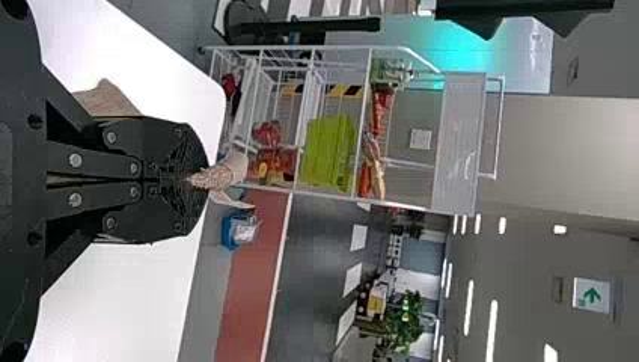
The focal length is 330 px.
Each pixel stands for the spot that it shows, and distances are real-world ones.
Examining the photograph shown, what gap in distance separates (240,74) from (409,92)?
1085mm

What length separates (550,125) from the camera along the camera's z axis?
186.5cm

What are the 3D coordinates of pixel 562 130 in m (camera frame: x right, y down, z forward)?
(1.388, -0.280, 1.844)

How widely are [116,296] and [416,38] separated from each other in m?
2.300

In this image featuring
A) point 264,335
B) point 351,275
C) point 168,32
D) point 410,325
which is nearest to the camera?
point 168,32

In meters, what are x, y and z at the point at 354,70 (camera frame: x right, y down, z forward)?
(0.204, -0.634, 1.888)

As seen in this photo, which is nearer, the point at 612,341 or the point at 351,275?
the point at 612,341

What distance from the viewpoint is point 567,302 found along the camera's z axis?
3.129m

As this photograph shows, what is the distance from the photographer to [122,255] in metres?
0.481

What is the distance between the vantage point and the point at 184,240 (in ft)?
1.967

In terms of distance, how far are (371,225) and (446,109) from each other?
794.8cm

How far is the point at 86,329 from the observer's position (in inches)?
17.39

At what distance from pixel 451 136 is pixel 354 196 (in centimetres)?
55.4

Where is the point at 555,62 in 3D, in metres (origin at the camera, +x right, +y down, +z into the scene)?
(3.122, -1.549, 4.277)

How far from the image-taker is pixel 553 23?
4.933 feet

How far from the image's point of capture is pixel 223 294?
226.1cm

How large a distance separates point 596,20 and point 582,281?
2723 millimetres

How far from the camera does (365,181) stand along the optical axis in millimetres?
1438

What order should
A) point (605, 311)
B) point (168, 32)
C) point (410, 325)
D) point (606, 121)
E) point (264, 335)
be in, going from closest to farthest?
point (168, 32) < point (606, 121) < point (605, 311) < point (264, 335) < point (410, 325)

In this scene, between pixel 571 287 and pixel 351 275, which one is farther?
pixel 351 275

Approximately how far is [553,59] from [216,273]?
4.925 meters

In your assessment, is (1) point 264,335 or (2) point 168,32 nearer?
(2) point 168,32

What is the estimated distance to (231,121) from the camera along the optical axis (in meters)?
1.876
